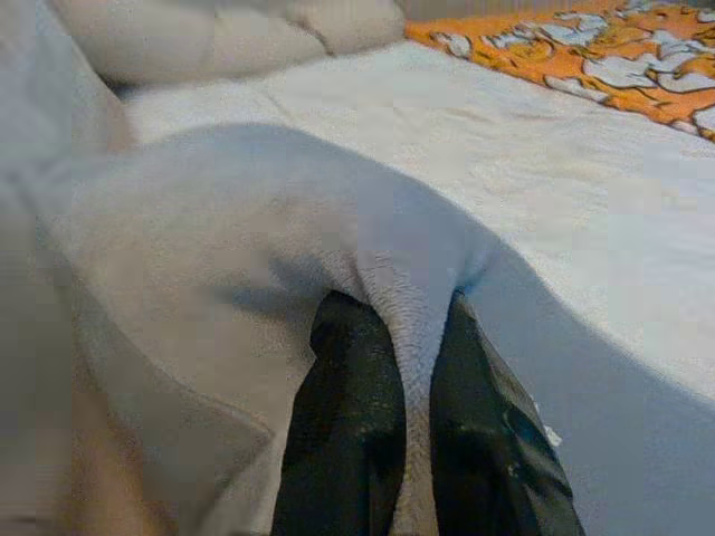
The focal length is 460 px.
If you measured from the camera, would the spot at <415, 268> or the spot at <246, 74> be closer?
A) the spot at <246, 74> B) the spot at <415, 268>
B)
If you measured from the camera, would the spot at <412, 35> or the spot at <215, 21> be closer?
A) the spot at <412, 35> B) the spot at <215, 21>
B)
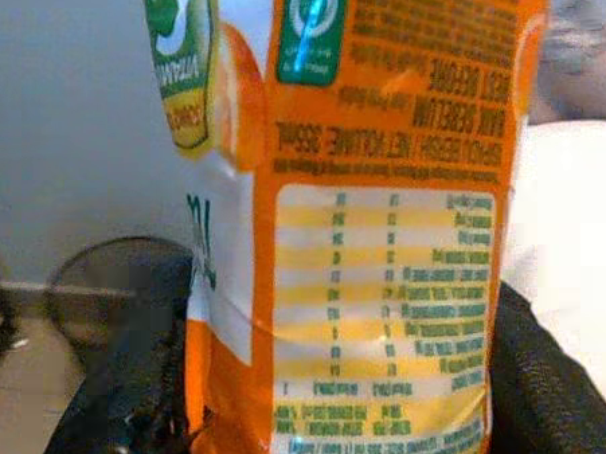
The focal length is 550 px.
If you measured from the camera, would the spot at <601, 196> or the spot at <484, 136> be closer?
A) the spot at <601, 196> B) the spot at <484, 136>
B)
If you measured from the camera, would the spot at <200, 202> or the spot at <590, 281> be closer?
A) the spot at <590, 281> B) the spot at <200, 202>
B)
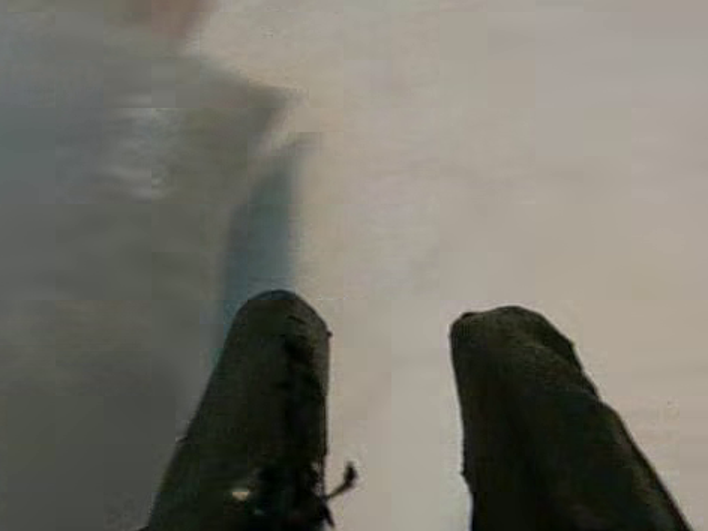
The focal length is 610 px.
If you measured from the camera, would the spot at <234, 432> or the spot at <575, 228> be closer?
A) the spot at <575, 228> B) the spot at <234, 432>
B)
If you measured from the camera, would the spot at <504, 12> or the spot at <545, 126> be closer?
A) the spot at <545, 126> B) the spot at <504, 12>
A)
